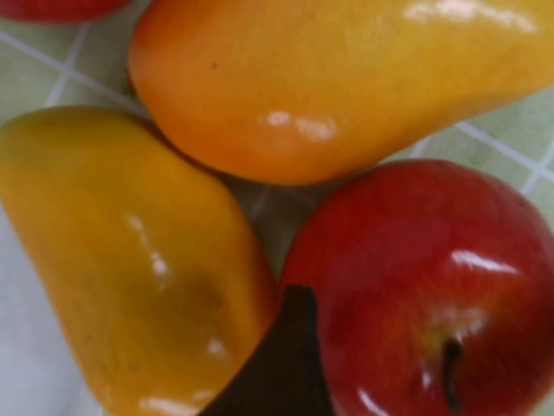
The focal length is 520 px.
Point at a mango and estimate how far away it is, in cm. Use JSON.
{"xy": [131, 259], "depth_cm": 14.5}
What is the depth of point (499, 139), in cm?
17.7
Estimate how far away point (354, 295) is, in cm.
12.8
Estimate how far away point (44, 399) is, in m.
0.23
